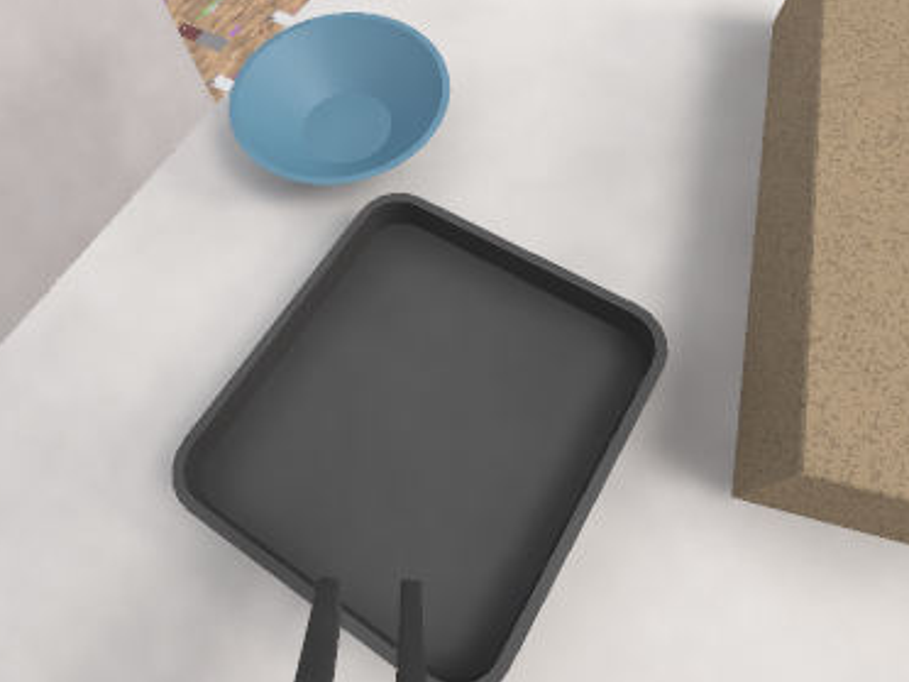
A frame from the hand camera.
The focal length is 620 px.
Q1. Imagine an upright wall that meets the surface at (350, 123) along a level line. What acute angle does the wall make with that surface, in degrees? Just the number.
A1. 90

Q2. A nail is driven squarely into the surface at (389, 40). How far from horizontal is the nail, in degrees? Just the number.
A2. 47

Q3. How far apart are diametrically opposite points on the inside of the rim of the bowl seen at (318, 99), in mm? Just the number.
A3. 85

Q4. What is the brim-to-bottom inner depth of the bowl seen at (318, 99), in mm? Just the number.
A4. 21

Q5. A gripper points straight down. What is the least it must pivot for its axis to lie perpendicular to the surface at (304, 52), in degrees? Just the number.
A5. 42

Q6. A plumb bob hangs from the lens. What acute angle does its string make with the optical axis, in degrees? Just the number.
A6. 22

